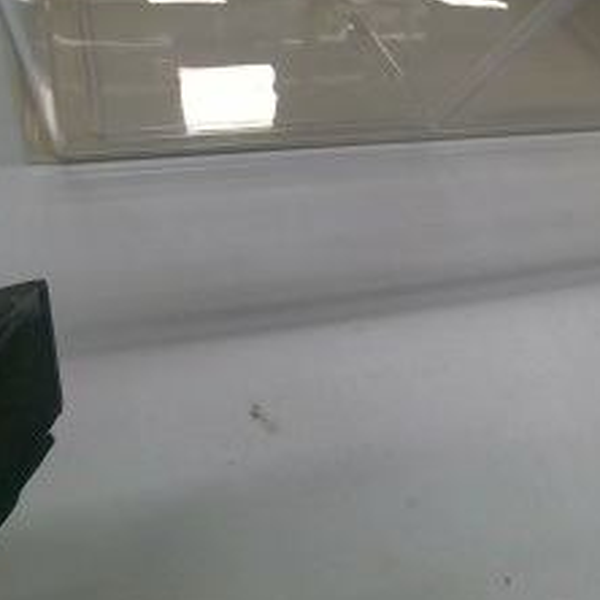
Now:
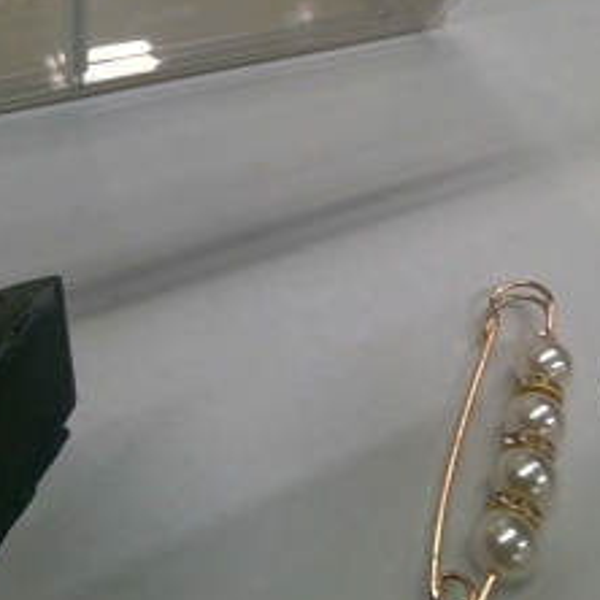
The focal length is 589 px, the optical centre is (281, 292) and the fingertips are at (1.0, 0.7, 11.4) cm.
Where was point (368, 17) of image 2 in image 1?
out of view
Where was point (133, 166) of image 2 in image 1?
[472, 199]
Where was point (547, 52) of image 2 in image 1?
out of view
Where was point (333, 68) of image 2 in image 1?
out of view
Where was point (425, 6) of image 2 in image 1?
out of view
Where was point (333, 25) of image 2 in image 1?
out of view
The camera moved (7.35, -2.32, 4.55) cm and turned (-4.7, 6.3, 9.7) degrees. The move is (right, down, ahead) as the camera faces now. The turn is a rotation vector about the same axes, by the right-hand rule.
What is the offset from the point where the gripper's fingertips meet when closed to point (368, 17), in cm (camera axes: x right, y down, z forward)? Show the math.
In image 1: out of view, so can't triangulate
Estimated depth ~ 19.8 cm
Right of the camera = (x - centre x) * depth / focal length = (368 - 281) * 19.8 / 589 = 2.9 cm
Down from the camera = (y - centre y) * depth / focal length = (17 - 292) * 19.8 / 589 = -9.2 cm
Offset = (right, down, depth) - fingertips = (2.9, -9.2, 19.8) - (1.0, 0.7, 11.4) = (1.9, -9.9, 8.4) cm
Between the fingers? no
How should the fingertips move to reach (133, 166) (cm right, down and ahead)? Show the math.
In image 1: (472, 199)
Lens distortion: small
With the camera's turn undone = (472, 199) rotated by (4.7, -6.3, -9.7) degrees = (384, 127)
Parallax in x = 384 - 133 = 251 px
Pixels from centre = 384 - 281 = 103 px
Depth = (focal length * move right - pixels from centre * move ahead) / parallax = (589 * 7.35 - 103 * 4.55) / 251 = (4329.15 - 468.65) / 251 = 3860.5 / 251 = 15.4 cm
Right of the camera = (x - centre x) * depth / focal length = (133 - 281) * 15.4 / 589 = -3.9 cm
Down from the camera = (y - centre y) * depth / focal length = (166 - 292) * 15.4 / 589 = -3.3 cm
Offset = (right, down, depth) - fingertips = (-3.9, -3.3, 15.4) - (1.0, 0.7, 11.4) = (-4.9, -4.0, 4.0) cm
Between the fingers? no
